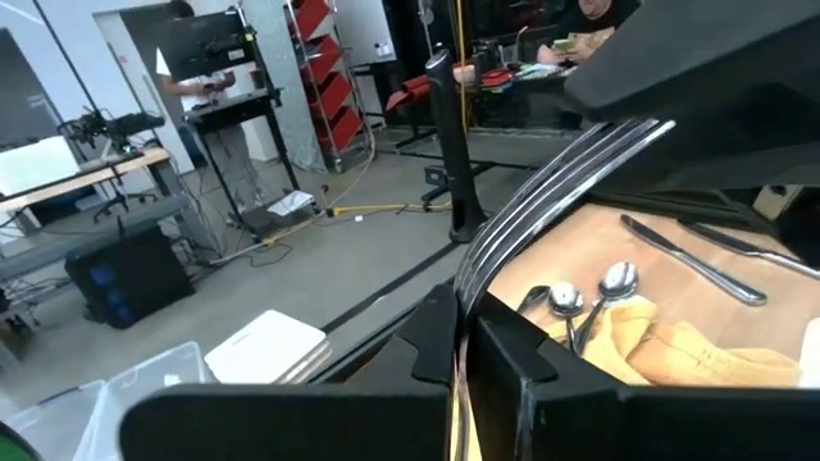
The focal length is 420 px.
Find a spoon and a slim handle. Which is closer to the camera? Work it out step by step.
Spoon: at (565, 295), depth ~ 46.0 cm
Slim handle: at (750, 296), depth ~ 40.2 cm
Compare the depths: 40.2 < 46.0
Closer to the camera: slim handle
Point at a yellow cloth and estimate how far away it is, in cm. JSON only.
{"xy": [650, 352], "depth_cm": 29.9}
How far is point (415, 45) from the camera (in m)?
5.217
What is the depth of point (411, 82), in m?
3.002
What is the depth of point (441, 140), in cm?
258.2
